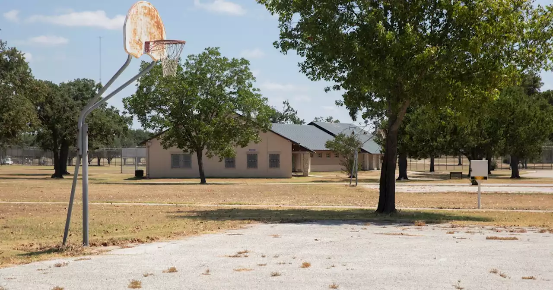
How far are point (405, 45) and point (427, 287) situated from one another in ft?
40.2

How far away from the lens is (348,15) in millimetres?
20703

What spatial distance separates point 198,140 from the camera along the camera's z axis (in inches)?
1822

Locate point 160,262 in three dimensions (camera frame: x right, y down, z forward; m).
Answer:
(-1.88, 1.91, 10.34)

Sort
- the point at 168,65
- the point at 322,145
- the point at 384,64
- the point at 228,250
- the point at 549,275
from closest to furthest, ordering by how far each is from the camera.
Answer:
the point at 549,275
the point at 228,250
the point at 168,65
the point at 384,64
the point at 322,145

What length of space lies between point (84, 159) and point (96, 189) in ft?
87.7

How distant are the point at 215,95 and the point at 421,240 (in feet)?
110

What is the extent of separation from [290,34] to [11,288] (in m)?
15.9

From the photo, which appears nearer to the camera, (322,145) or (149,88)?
(149,88)

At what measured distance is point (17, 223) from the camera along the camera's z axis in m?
17.7

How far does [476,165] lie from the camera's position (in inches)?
919

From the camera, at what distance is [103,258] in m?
10.8

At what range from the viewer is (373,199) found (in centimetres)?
2995

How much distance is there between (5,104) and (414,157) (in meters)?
33.7

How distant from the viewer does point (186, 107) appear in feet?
151

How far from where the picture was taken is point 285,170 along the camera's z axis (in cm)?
5906

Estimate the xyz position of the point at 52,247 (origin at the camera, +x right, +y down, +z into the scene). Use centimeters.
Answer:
(-427, 197, 1214)

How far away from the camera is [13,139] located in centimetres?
4847

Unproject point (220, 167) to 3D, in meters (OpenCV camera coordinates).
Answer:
(-5.29, 2.14, 60.03)

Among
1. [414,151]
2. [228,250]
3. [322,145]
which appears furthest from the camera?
[322,145]

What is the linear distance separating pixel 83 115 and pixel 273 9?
11.4 metres

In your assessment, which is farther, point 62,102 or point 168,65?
point 62,102

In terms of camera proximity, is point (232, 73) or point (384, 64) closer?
point (384, 64)
